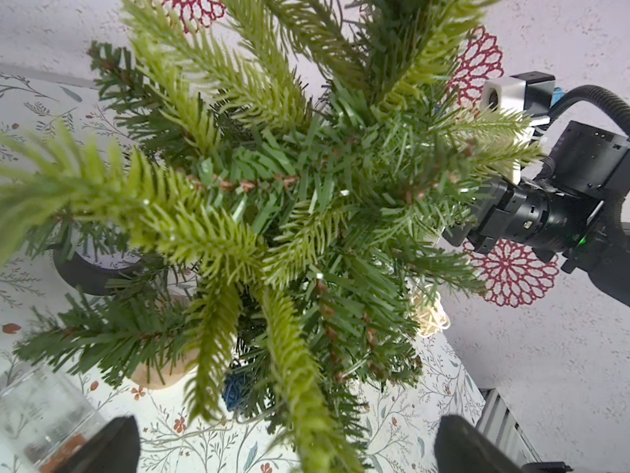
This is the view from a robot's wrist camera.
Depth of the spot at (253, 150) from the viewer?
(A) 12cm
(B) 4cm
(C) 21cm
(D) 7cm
(A) 12cm
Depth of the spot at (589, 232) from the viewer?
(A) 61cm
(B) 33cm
(B) 33cm
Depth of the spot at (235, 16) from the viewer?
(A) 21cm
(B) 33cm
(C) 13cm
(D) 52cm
(C) 13cm
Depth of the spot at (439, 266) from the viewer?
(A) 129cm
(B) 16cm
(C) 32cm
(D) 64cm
(B) 16cm
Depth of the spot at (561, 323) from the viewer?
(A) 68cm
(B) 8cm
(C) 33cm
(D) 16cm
(A) 68cm
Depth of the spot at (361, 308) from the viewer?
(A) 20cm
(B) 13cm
(B) 13cm
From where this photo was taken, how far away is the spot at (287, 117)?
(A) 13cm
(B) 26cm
(A) 13cm
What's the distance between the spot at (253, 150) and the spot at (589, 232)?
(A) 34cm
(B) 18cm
(A) 34cm
